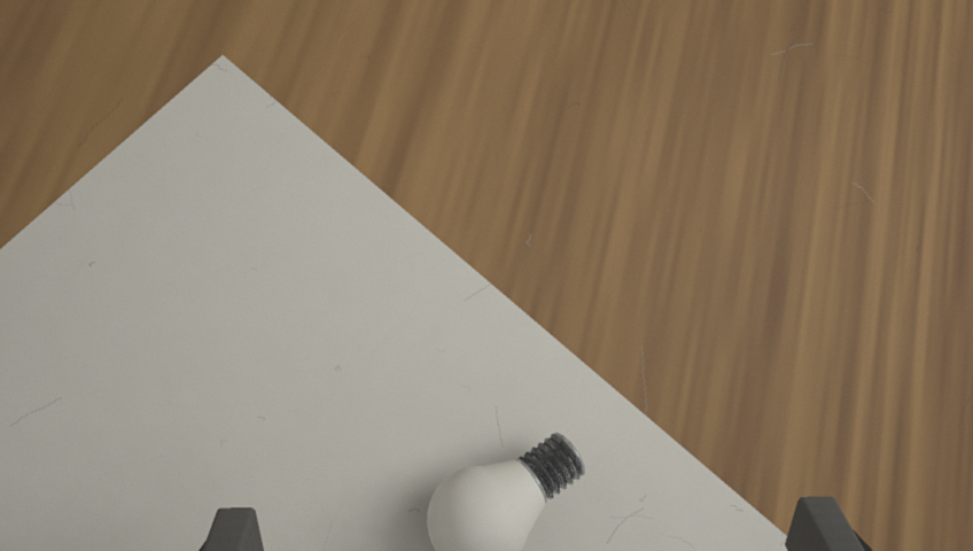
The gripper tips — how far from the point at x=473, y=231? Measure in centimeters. The point at x=473, y=231 is 8.3 centimeters away.
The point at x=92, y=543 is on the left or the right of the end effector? From what I can see, left.
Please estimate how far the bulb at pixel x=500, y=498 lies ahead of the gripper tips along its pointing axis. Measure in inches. 0.8 inches forward.
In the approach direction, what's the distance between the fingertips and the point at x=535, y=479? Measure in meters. I'd say 0.028 meters.
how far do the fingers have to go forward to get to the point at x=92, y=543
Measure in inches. That'd be 0.7 inches.
